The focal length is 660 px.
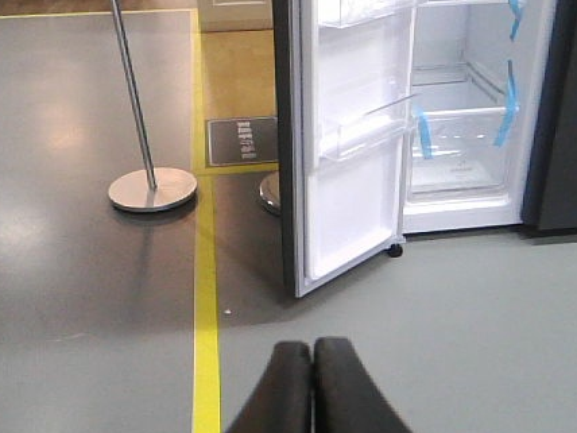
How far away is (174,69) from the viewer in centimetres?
324.5

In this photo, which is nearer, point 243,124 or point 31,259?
point 31,259

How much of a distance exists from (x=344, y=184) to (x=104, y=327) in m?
0.640

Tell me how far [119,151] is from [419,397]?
4.978 feet

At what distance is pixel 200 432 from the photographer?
126.3cm

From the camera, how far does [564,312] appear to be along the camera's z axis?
1521mm

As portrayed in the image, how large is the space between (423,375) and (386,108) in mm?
581

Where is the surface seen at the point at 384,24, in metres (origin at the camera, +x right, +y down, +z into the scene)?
(0.199, -0.395, 1.371)

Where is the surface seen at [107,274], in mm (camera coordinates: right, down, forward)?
(-466, 150, 1736)

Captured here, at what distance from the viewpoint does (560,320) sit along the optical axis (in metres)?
1.498

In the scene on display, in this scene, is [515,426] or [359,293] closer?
[515,426]

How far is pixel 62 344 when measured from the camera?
1.503m

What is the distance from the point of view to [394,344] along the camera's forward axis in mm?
1452

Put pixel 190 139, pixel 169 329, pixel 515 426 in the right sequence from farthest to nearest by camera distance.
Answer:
pixel 190 139 → pixel 169 329 → pixel 515 426

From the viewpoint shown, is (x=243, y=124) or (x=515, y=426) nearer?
(x=515, y=426)

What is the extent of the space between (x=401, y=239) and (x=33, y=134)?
5.163ft

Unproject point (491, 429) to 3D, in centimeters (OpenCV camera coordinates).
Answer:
(37.9, 39.8, 123.8)

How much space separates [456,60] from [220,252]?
0.942m

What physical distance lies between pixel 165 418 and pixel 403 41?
0.913m

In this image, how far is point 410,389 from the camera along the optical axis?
4.380 feet

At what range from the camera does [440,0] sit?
1.942 m

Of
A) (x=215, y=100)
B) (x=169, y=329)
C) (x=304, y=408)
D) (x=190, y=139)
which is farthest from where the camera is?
(x=215, y=100)

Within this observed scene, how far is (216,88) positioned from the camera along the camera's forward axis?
2.979m
